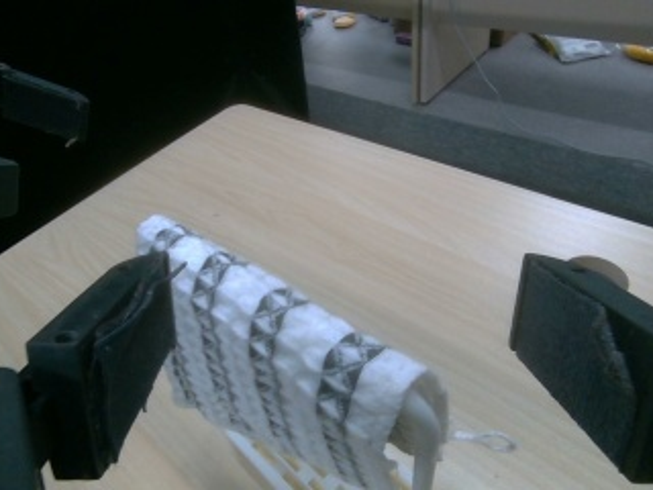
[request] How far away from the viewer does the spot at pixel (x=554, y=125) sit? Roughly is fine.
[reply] It's about 62 in away.
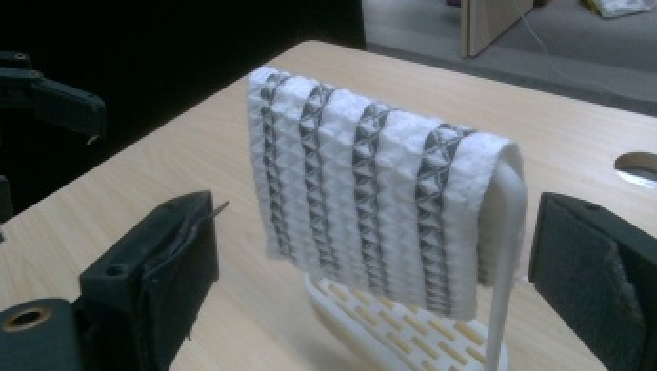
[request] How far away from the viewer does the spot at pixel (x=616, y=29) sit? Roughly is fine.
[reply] It's about 66 in away.
